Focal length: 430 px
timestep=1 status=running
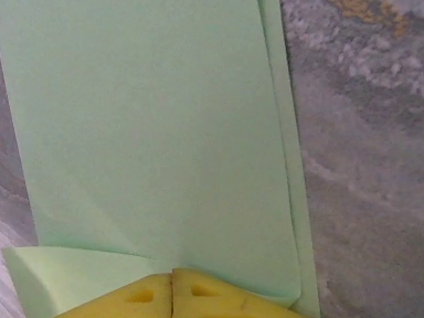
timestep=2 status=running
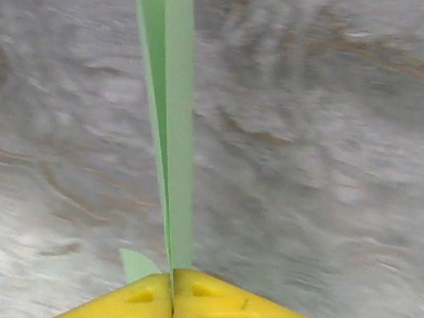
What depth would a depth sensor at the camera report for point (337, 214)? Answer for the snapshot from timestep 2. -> ~213 millimeters.
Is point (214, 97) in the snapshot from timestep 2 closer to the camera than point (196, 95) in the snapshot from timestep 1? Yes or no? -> No.
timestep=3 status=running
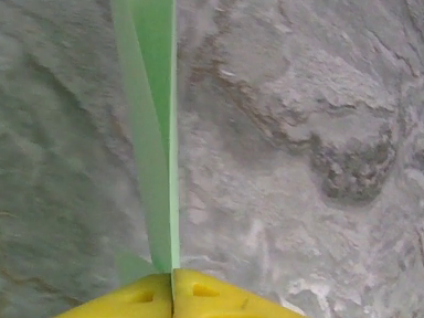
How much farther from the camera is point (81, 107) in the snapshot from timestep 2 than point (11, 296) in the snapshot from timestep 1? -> 53 millimeters.
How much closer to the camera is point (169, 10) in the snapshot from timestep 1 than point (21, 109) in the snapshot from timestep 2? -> 161 millimeters.
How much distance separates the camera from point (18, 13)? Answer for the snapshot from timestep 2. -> ~247 millimeters.
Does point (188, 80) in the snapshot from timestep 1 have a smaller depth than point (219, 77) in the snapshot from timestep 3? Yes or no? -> Yes.
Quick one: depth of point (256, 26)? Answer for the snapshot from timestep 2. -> ~227 millimeters.
